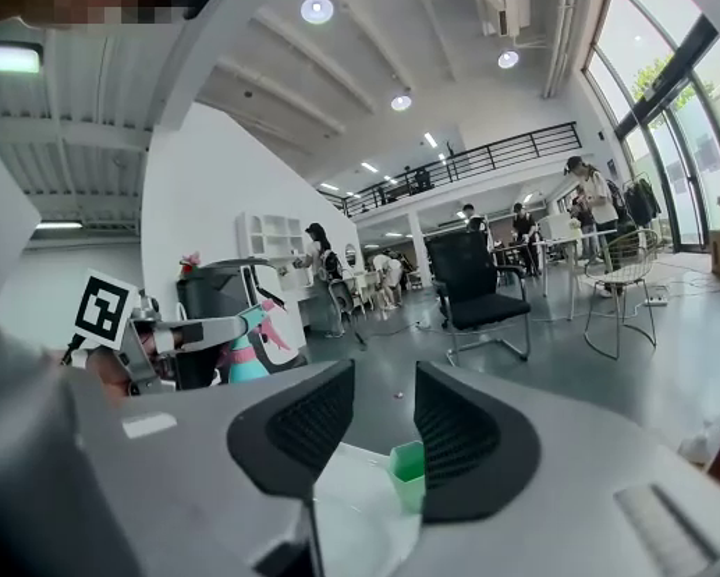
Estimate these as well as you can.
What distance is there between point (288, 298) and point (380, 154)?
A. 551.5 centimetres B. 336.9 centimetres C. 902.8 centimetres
A.
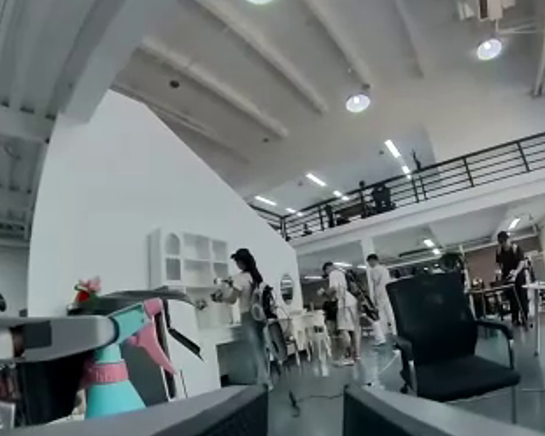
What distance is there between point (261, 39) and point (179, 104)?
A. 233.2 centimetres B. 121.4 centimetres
A.
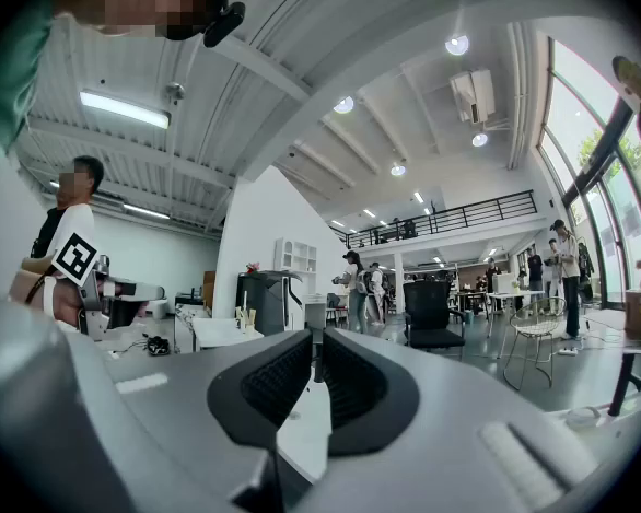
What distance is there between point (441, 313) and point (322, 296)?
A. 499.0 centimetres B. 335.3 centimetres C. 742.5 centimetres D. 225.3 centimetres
D.
